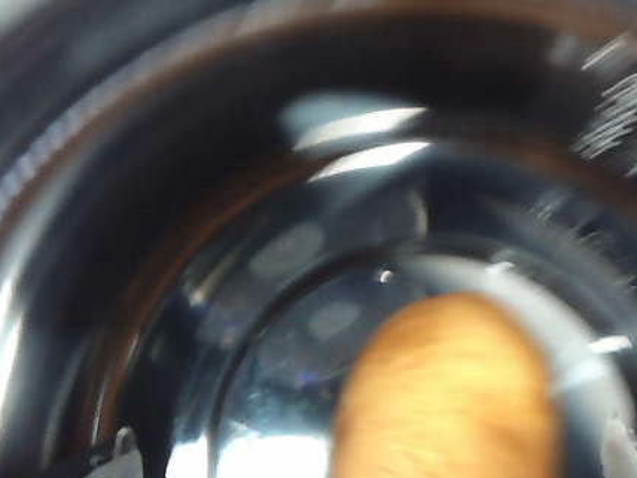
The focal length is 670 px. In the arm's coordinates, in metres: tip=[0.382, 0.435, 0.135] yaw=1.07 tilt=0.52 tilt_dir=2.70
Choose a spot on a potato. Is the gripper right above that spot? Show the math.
Potato: at (441, 472)
Where the gripper would land: (378, 446)
Offset right in the picture: about 0.013 m
Offset up in the picture: about -0.005 m
Picture right, in the arm's axes = (cos(yaw), sin(yaw)) = (cos(1.07), sin(1.07)) = (0.480, 0.877)
Picture up, in the arm's axes = (-sin(yaw), cos(yaw)) = (-0.877, 0.480)
Move = offset right * picture right + offset up * picture up = 0.013 * (0.480, 0.877) + (-0.005) * (-0.877, 0.480) = (0.011, 0.009) m
Target = tip + move = (0.382, 0.435) + (0.011, 0.009) = (0.393, 0.444) m
Distance to move = sqrt(0.011^2 + 0.009^2) = 0.014 m
Lined up (within 0.02 m)? 0.014 < 0.02, so yes
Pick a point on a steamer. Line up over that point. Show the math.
Steamer: at (70, 262)
Where the gripper would land: (378, 446)
Offset right in the picture: about -0.074 m
Offset up in the picture: about 0.042 m
Picture right, in the arm's axes = (cos(yaw), sin(yaw)) = (cos(1.07), sin(1.07)) = (0.480, 0.877)
Picture up, in the arm's axes = (-sin(yaw), cos(yaw)) = (-0.877, 0.480)
Move = offset right * picture right + offset up * picture up = -0.074 * (0.480, 0.877) + 0.042 * (-0.877, 0.480) = (-0.072, -0.045) m
Target = tip + move = (0.382, 0.435) + (-0.072, -0.045) = (0.310, 0.390) m
Distance to move = sqrt((-0.072)^2 + (-0.045)^2) = 0.085 m
Lined up to begin with (within 0.02 m)? 0.085 >= 0.02, so no
